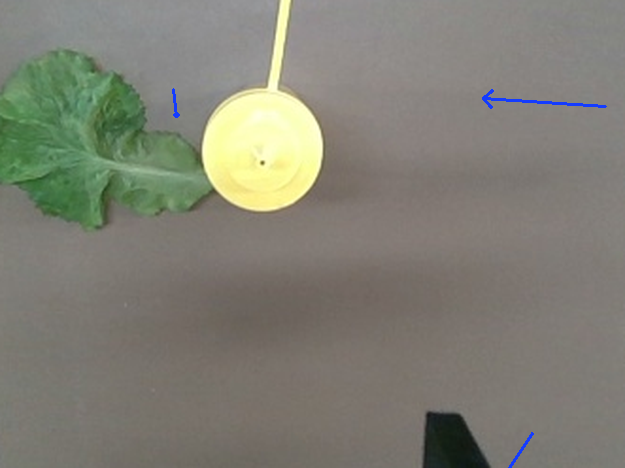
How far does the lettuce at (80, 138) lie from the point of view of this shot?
0.507 m

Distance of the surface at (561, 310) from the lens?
0.573 m

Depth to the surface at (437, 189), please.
0.545 m

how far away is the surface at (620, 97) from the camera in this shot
0.536 m

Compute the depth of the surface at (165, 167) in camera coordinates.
0.526 m

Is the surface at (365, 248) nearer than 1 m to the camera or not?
yes

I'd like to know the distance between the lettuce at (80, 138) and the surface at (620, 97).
0.391 m

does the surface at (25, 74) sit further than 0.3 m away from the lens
yes

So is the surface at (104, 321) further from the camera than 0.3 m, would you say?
yes

